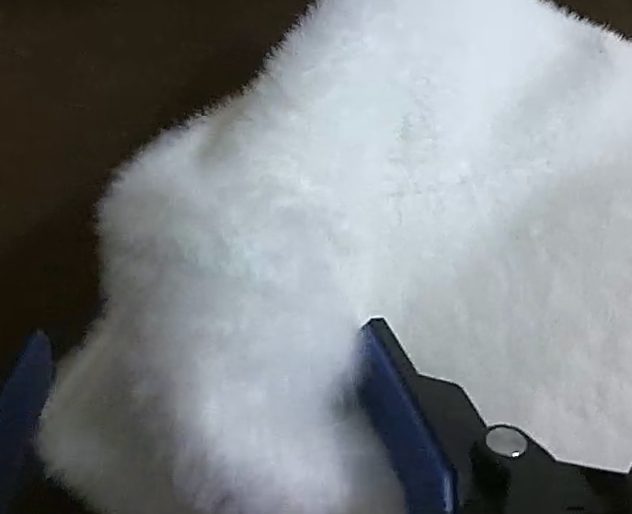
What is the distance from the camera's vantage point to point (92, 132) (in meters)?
0.25

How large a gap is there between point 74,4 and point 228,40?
118mm

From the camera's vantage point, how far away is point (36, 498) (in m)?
0.15

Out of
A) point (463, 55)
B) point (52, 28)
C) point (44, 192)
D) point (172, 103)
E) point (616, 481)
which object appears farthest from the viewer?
point (52, 28)

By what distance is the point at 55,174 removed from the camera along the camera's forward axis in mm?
236

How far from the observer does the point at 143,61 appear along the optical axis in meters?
0.29

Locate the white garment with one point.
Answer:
(476, 233)

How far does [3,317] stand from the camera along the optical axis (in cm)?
19.1

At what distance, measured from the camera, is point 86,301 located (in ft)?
0.66

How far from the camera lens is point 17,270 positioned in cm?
20.4

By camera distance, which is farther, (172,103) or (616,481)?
(172,103)

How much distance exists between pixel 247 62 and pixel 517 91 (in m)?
0.16

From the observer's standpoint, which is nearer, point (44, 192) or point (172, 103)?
point (44, 192)

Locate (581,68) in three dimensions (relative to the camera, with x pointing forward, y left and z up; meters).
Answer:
(0.214, -0.118, 0.075)

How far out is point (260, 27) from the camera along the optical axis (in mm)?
318

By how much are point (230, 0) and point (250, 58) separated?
68 millimetres

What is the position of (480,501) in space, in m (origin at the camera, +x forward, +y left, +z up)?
(0.075, -0.025, -0.036)

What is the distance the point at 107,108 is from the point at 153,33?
0.07m
